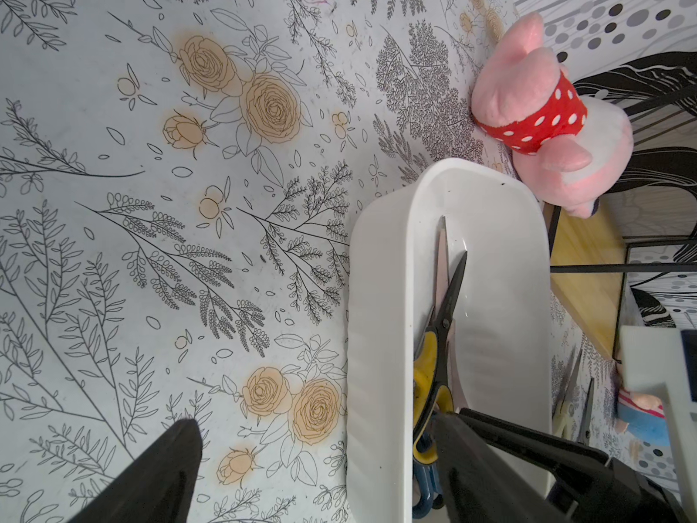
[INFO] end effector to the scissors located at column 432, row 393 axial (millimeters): 84
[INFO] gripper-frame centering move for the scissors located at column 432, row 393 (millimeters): right: 85, down: 81
